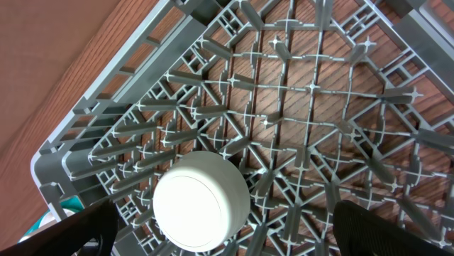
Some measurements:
Question: Camera distance of the upturned white bowl? Round it.
Answer: 10 inches

Question: Grasp planning: width of the upturned white bowl? Round it.
Answer: 4 inches

